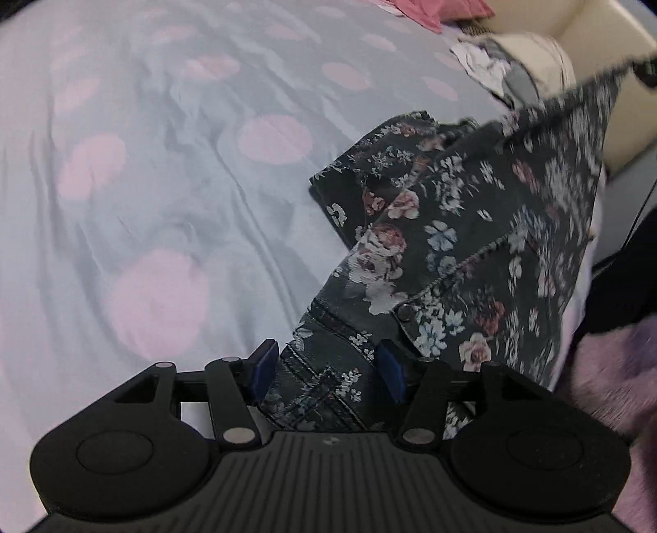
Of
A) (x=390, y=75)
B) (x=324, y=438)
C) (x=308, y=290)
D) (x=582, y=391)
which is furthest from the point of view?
(x=390, y=75)

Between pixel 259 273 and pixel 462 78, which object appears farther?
pixel 462 78

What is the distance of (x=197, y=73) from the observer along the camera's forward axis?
0.269m

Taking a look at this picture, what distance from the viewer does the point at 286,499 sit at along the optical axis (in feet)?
0.140

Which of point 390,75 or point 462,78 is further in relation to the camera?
point 462,78

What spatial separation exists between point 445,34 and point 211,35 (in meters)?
0.623

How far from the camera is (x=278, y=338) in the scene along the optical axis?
189mm

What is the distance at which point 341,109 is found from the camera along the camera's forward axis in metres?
0.300

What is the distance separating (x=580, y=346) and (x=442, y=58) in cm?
58.3

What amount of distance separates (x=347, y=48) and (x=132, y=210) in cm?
40.1

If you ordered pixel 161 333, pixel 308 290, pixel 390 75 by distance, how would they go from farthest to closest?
pixel 390 75 > pixel 308 290 > pixel 161 333

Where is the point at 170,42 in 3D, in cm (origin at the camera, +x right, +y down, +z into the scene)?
(-23.3, -33.3, 28.8)

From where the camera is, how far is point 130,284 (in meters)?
0.170

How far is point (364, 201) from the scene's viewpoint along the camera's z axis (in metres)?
0.227

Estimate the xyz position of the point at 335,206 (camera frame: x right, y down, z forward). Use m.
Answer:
(0.000, -0.053, 0.228)

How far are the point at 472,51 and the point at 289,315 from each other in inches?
28.66

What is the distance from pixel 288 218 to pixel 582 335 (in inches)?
16.41

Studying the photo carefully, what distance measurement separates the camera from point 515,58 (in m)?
0.446

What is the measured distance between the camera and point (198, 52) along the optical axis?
28.8cm

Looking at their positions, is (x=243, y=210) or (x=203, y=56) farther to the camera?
(x=203, y=56)

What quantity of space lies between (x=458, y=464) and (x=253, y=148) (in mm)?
263

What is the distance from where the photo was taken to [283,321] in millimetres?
195

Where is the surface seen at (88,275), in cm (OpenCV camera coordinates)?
(-17.0, -0.1, 16.0)
